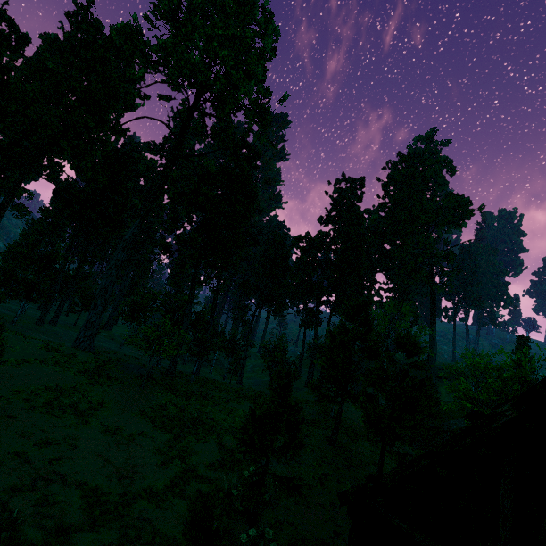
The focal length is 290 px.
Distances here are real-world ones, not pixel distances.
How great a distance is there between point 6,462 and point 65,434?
320cm

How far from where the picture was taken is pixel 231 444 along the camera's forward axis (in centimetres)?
1848

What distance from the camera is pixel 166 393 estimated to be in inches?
902

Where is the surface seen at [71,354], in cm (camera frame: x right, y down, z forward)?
(-1729, 701, 2496)

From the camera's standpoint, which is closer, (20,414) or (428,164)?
(20,414)

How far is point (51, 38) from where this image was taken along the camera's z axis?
104 feet

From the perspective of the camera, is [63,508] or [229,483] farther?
[229,483]

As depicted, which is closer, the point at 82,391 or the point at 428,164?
the point at 82,391

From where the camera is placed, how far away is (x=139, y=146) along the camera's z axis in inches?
2237

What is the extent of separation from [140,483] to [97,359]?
16657 mm

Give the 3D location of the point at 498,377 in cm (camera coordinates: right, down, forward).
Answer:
(1252, 581, 1575)

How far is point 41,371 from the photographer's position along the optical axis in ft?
68.7

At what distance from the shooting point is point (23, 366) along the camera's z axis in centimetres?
2099

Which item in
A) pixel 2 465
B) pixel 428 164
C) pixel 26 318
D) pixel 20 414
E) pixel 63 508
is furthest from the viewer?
pixel 428 164

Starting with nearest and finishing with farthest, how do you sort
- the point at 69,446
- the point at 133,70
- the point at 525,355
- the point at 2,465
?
the point at 2,465, the point at 69,446, the point at 133,70, the point at 525,355

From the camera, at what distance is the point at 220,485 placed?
542 inches

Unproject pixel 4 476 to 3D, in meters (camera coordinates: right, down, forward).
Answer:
(-9.96, 7.55, 10.87)

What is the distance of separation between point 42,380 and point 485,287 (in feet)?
305

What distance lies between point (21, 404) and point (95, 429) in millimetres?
4982

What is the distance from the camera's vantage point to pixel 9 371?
19.8 metres

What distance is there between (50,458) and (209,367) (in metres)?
38.1

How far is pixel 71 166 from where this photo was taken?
36.3 metres

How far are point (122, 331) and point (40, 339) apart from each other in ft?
86.0
